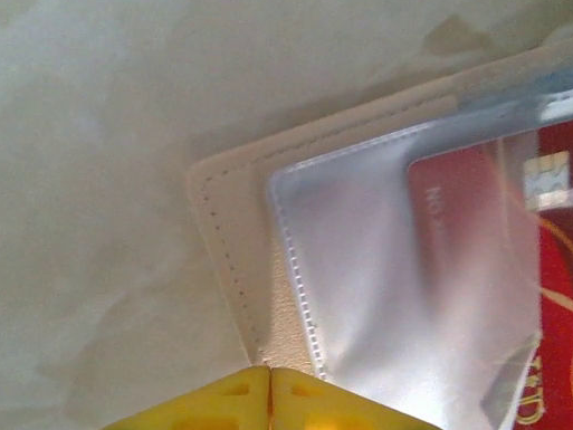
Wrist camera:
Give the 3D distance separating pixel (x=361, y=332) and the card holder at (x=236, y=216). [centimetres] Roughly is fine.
~4 centimetres
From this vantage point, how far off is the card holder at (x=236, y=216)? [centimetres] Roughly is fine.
~9 centimetres
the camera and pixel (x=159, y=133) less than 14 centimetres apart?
yep
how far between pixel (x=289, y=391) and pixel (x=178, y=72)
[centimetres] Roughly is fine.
~6 centimetres
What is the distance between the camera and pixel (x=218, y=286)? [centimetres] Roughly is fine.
~10 centimetres
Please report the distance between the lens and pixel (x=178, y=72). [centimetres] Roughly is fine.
~8 centimetres
